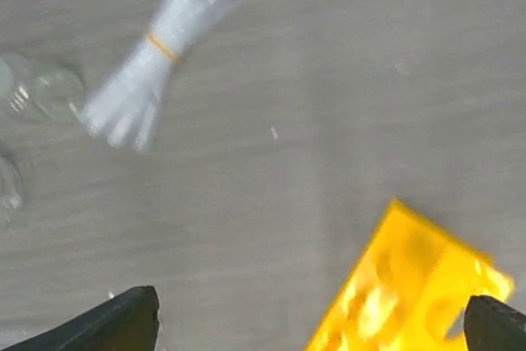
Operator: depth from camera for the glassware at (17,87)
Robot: 0.332 m
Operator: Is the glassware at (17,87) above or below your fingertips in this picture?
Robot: above
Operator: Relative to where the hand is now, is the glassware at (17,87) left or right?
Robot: left
